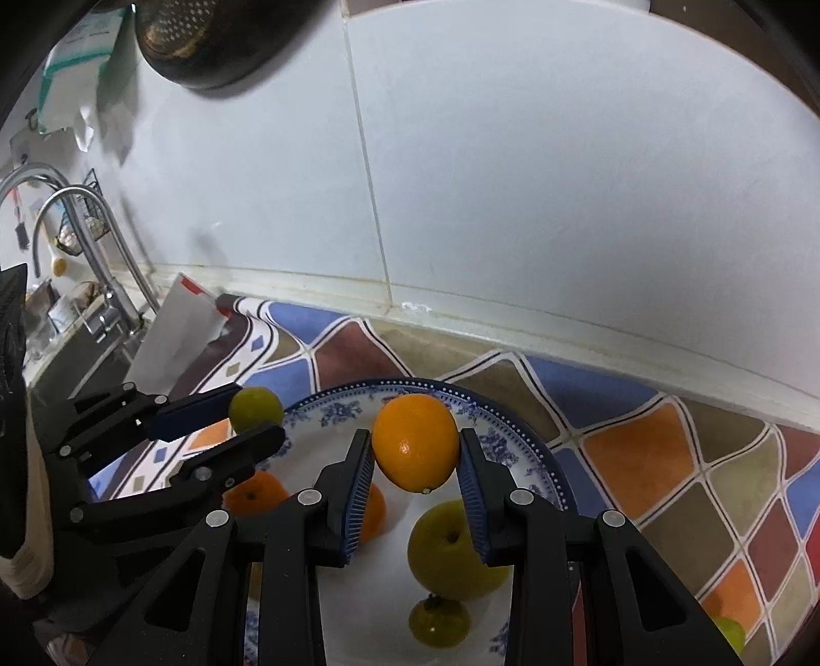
Prompt: Verify: width of the orange at (414, 440) > 2 centimetres?
Response: Yes.

Prompt: From the camera, how far is the orange at (414, 440), in centimeters? Number only.
Response: 10.4

Prompt: Estimate how far from the lens the plate at (368, 597) is. In centimeters, please. Number only.
Response: 12.8

Prompt: Length of the straight line joining the orange at (414, 440) and the green apple at (442, 560), in centimeters? Number only.
Response: 5.6

